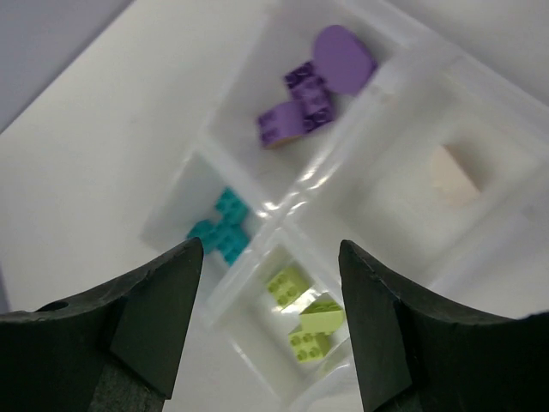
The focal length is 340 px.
[request] In the real world, how wide is the lime green lego at pixel x=288, y=285? Report lengths in cm.
[reply] 3.7 cm
